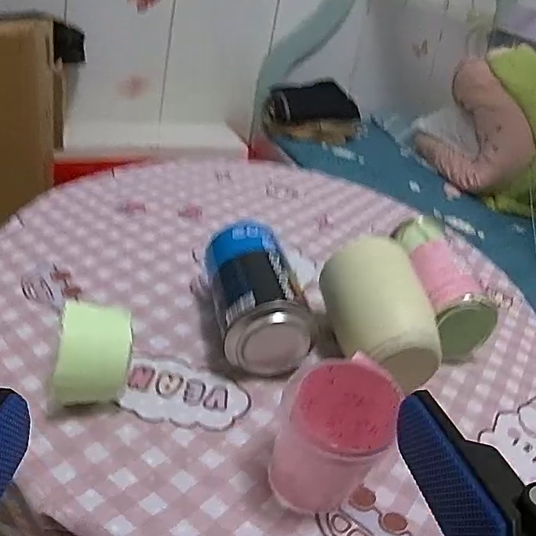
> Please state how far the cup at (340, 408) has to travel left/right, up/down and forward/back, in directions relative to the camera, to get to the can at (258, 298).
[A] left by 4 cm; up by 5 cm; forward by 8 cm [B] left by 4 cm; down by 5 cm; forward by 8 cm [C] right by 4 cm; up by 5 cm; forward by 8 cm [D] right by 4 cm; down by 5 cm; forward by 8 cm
[A] left by 4 cm; up by 5 cm; forward by 8 cm
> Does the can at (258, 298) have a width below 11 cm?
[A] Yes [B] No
[A] Yes
